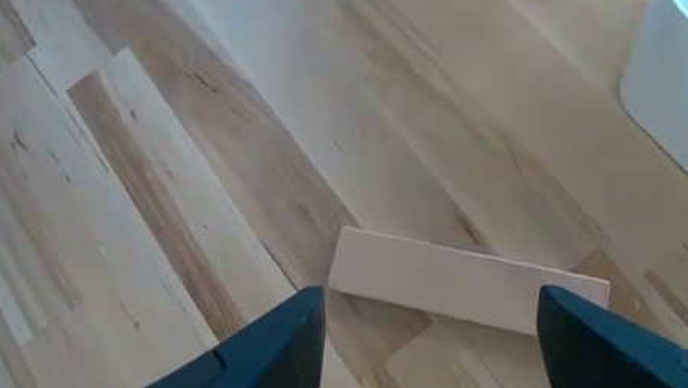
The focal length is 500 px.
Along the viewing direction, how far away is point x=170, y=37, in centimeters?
29.9
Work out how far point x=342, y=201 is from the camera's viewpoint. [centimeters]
25.0
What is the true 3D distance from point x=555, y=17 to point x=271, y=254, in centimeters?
18.9
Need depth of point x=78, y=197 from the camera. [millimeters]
282
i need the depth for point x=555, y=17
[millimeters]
254
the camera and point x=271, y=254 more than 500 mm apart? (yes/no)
no
